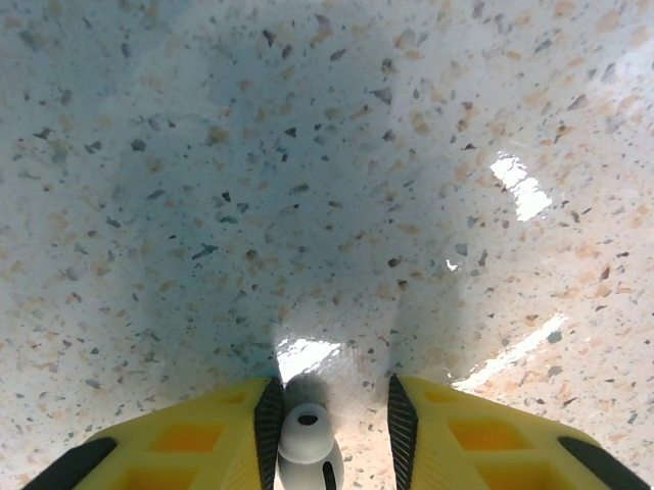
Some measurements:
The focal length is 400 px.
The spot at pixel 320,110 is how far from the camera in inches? I'd say 2.8 inches.
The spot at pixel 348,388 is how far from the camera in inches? I'd say 3.7 inches.
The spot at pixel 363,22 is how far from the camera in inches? I'd say 2.6 inches.
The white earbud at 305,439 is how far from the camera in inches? I'd say 3.3 inches.
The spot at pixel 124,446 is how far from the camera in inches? I'd say 2.4 inches.
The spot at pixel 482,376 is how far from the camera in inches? I'd say 3.7 inches.
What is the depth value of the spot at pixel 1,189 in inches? Estimated at 2.8 inches.
